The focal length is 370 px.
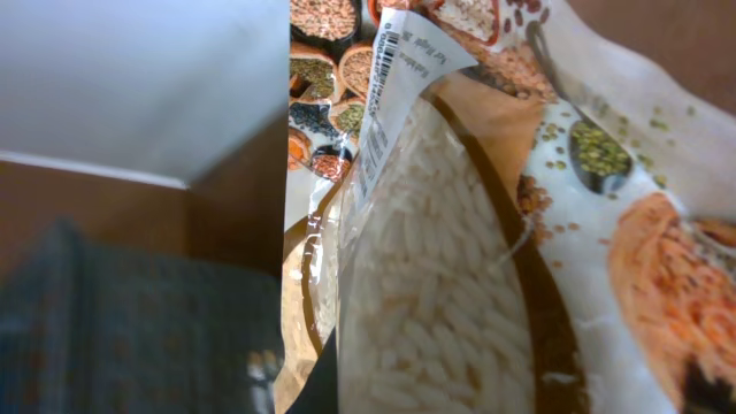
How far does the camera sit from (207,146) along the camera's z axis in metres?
0.693

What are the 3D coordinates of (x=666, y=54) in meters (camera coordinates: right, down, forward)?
(0.242, -0.125, 0.301)

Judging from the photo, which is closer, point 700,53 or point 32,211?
point 700,53

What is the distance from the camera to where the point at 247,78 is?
0.549 m

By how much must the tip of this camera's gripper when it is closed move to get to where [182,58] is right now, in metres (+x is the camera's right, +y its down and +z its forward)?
(-0.247, -0.232, 0.395)

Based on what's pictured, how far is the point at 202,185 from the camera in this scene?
2.434ft

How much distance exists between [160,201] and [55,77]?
1.021 ft

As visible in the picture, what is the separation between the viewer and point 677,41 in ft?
0.978

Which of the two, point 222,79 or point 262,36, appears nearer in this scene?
point 262,36

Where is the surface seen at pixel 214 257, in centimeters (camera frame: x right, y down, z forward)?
(-28.1, 8.9, 67.5)

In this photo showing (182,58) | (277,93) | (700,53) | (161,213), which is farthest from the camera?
(161,213)

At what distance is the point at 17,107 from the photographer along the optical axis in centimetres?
52.1

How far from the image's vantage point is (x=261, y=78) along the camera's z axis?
1.817 feet

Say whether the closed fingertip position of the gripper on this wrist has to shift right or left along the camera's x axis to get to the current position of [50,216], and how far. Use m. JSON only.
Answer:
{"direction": "left", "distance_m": 0.533}

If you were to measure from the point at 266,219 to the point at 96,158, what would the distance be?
349 millimetres

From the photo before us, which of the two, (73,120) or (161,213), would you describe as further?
(161,213)

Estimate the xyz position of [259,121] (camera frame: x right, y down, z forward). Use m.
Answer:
(-0.192, -0.151, 0.649)

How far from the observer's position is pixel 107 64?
0.479m

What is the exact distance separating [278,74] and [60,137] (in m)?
0.375

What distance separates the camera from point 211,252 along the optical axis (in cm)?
68.5

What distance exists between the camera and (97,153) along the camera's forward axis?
65.0 centimetres

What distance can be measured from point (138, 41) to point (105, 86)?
0.352 ft

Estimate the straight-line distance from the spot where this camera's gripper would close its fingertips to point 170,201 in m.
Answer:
0.787

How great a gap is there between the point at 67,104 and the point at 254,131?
26.5cm

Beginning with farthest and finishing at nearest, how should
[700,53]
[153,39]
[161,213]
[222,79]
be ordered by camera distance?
[161,213]
[222,79]
[153,39]
[700,53]

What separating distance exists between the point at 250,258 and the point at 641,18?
57.1 cm
